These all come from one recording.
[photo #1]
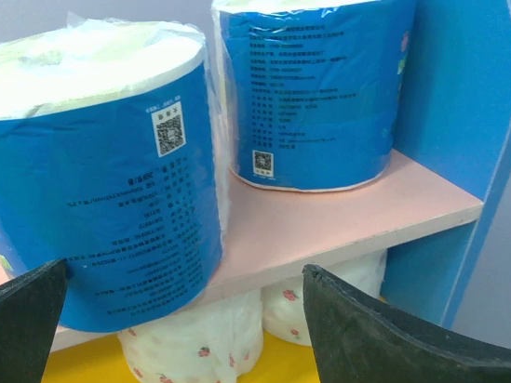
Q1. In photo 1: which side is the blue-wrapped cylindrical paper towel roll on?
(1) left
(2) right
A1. 1

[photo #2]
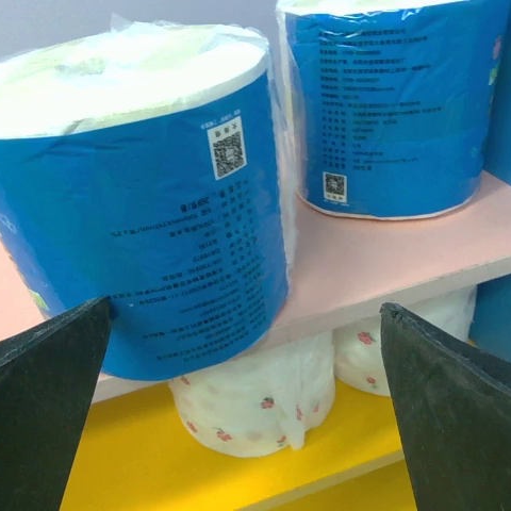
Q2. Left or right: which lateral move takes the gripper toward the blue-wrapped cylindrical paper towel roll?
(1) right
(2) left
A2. 2

